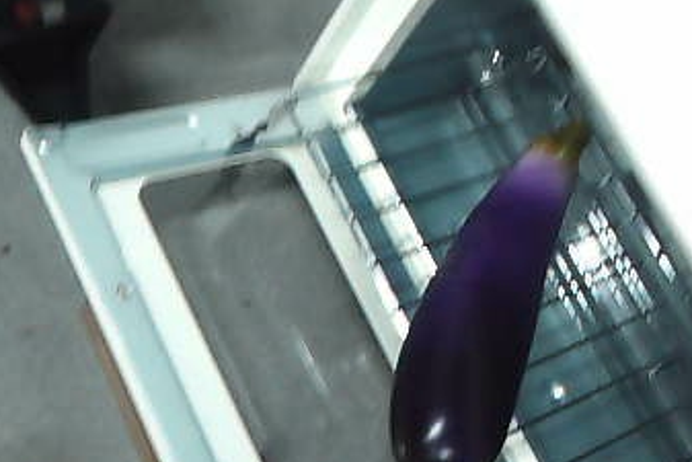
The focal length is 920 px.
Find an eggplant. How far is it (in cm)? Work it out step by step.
Position in the image: (481, 315)
Opposite edges: (428, 285), (539, 315)
Span in the image = sqrt((539 - 428)^2 + (315 - 285)^2) = 115 px
Actual span ≈ 4.8 cm
Depth = focal length * actual span / span in the image = 920 * 4.8 / 115 = 38.4 cm
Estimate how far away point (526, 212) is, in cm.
41.8
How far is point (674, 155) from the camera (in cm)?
31.1
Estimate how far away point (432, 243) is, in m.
0.46
